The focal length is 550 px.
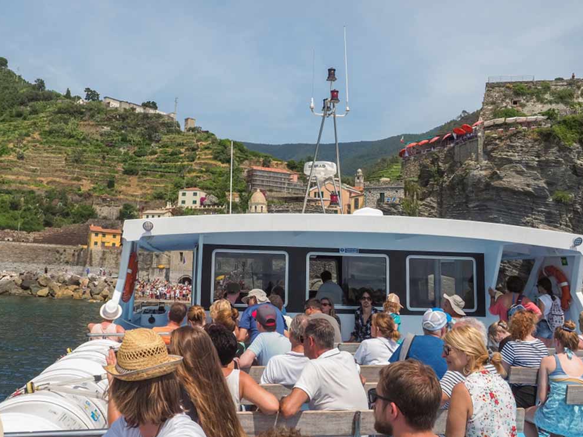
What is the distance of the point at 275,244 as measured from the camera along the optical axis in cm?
835

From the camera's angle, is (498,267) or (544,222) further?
(544,222)

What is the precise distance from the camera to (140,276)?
6286 cm

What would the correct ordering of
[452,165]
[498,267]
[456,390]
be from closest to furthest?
[456,390], [498,267], [452,165]

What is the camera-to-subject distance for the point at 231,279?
27.2 ft

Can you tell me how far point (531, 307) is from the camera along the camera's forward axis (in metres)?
7.85

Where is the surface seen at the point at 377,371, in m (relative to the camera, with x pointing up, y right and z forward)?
(-1.33, 0.74, 4.85)

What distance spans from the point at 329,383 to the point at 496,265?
234 inches

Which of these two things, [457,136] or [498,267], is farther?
[457,136]

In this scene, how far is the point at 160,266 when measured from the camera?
6118cm

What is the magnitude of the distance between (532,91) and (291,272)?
50.3 meters

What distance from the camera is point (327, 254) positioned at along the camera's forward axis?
333 inches

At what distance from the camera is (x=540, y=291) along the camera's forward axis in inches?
362

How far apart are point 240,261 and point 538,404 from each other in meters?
4.81

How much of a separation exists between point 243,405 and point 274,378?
3.01ft

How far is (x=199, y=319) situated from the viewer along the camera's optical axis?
18.9ft

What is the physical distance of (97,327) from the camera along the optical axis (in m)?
7.38

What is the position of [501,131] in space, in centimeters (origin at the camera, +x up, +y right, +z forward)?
(682, 1643, 4403)

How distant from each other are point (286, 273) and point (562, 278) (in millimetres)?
4499

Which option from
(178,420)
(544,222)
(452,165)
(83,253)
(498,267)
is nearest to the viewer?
(178,420)

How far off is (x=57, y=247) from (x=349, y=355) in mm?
69845

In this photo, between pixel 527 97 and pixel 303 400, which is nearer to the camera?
pixel 303 400

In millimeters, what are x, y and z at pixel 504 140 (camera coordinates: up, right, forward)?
(5985, 16219, 43002)
